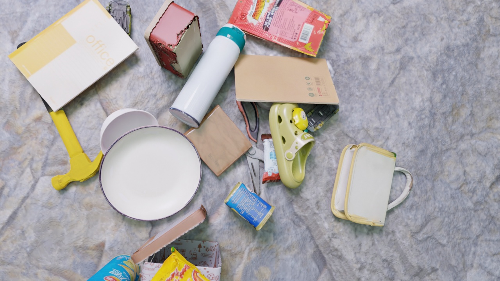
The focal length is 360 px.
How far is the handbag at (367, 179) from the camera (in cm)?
77.0
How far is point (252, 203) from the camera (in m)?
0.68
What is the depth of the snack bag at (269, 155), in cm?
74.7
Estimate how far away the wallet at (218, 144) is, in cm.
74.0
